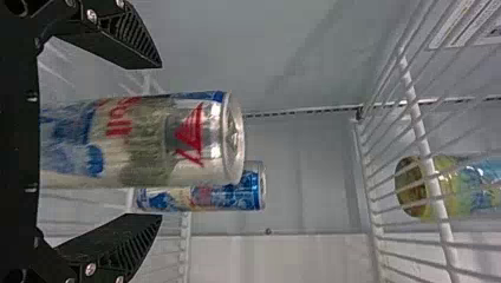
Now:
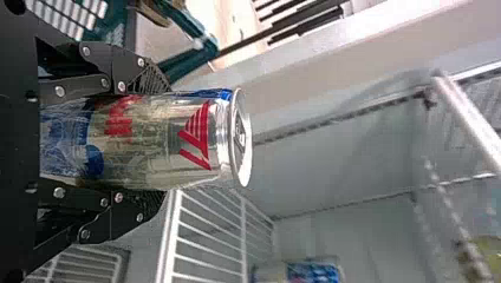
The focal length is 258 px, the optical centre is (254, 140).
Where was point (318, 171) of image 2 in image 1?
[259, 49]
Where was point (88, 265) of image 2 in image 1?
out of view
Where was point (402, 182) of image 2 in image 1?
[354, 90]
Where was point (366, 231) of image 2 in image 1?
[299, 146]
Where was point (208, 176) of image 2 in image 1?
moved
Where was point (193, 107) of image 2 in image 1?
moved
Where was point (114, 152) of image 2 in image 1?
moved
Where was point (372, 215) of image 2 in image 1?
[309, 129]
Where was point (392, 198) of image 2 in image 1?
[336, 112]
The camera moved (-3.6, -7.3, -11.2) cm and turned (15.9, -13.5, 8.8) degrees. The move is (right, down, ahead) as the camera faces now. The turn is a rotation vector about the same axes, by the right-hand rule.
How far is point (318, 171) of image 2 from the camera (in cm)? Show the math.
Match in image 1: (259, 49)
Lens distortion: small
Without the rotation = (259, 49) rotated by (-15.9, 13.5, -8.8) degrees = (311, 118)
Disparity in y = 118 − 171 = -53 px
Pixels from centre = 118 − 140 = -22 px
Depth = (focal length × move down − pixels from centre × move ahead) / disparity = (258 × (-7.3) − (-22) × (-11.2)) / (-53) = (-1883.4 − 246.4) / (-53) = -2129.8 / (-53) = 40.2 cm
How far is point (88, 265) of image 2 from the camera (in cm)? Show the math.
Match in image 1: out of view, so can't triangulate
Estimated depth ≈ 61.9 cm
